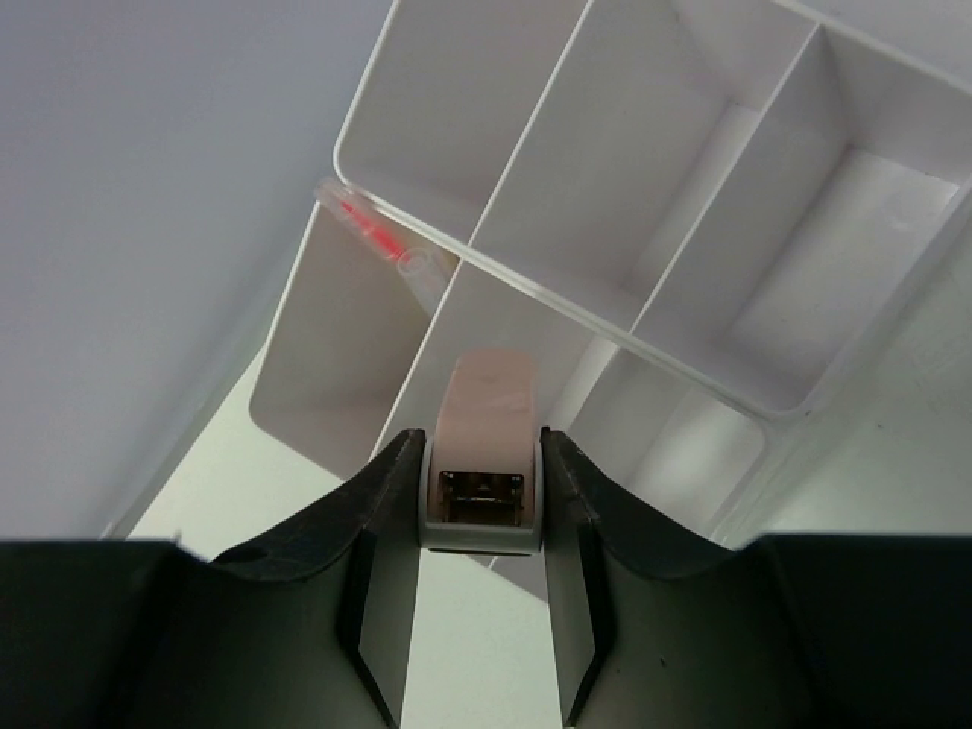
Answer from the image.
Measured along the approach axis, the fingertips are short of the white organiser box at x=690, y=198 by 14 cm.
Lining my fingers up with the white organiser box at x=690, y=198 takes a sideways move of 9 cm to the right.
